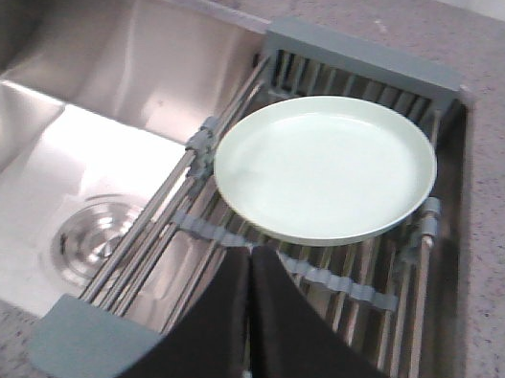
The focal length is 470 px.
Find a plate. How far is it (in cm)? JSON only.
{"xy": [325, 166], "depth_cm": 40.4}
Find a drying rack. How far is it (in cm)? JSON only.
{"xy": [358, 287], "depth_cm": 36.1}
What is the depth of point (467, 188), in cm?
36.8
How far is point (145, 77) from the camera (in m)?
0.568
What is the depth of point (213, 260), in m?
0.369
